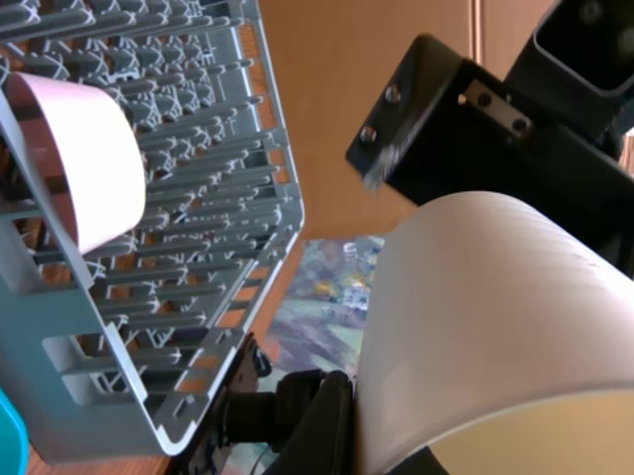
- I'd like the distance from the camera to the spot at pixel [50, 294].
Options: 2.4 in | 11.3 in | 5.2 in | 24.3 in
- 11.3 in
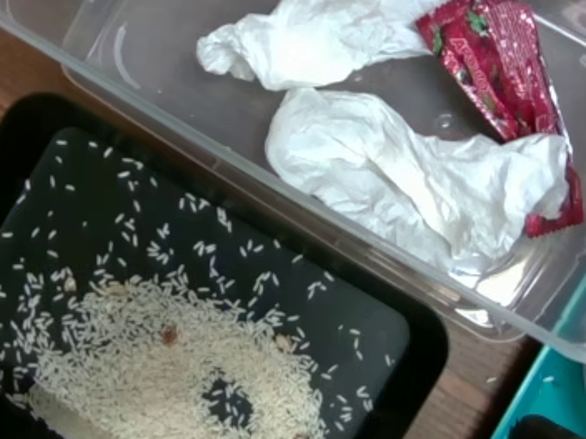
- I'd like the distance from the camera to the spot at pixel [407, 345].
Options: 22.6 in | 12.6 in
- 12.6 in
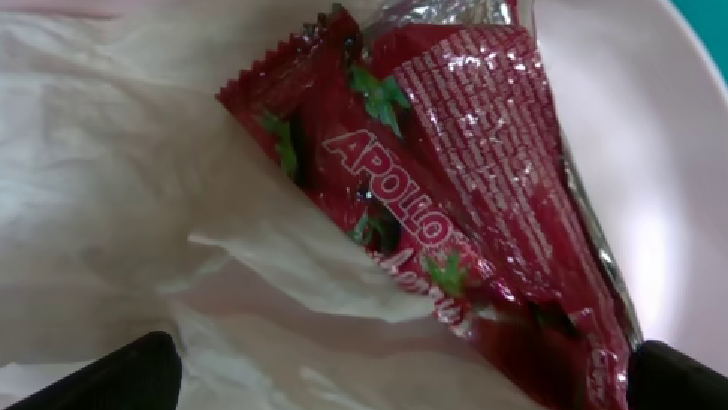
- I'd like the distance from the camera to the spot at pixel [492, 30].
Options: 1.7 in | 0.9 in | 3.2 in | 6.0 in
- 3.2 in
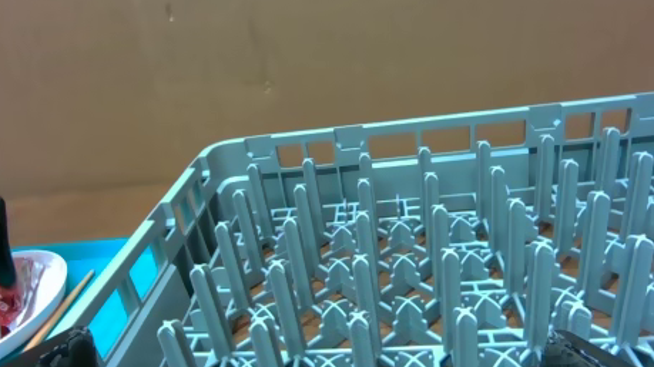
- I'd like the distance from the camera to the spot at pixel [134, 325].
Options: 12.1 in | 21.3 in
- 12.1 in
